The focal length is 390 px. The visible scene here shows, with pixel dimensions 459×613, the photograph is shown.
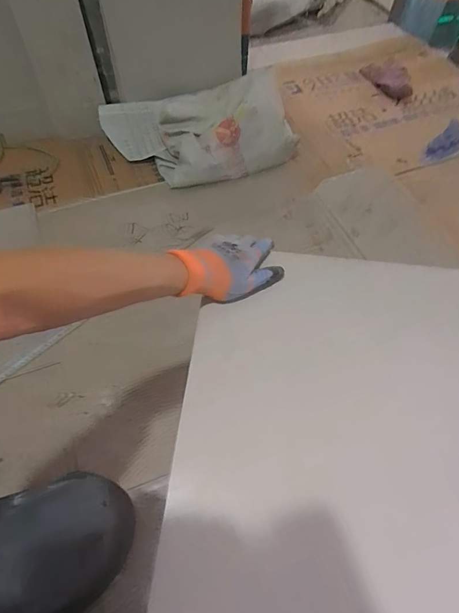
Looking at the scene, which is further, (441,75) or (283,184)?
(441,75)

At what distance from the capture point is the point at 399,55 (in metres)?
1.36

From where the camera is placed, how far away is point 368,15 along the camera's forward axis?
1.65 m

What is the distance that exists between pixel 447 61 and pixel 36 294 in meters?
1.63

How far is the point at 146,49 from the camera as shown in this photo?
1.28 metres

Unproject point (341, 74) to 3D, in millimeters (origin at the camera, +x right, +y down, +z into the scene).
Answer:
(387, -803, 1337)

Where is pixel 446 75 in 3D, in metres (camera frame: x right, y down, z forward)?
(0.754, -0.806, 1.355)

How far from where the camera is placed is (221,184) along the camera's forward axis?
1.10 m

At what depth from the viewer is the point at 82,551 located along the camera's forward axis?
1.229 ft

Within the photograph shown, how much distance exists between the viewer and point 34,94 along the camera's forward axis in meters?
1.20

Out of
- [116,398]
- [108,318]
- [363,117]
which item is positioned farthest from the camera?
[363,117]

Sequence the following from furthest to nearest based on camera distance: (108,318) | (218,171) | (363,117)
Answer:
(363,117) → (218,171) → (108,318)

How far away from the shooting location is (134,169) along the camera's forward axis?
1.18m

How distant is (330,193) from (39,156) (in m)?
0.88

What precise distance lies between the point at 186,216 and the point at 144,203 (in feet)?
0.45

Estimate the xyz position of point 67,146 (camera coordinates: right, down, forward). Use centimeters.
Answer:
(-49.4, -48.9, 116.4)

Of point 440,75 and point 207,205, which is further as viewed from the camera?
point 440,75

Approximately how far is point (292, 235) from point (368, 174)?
32.4cm

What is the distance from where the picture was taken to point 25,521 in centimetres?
38.0

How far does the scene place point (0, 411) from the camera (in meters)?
0.78

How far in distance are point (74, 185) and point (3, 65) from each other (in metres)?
0.37

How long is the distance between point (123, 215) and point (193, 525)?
0.86m
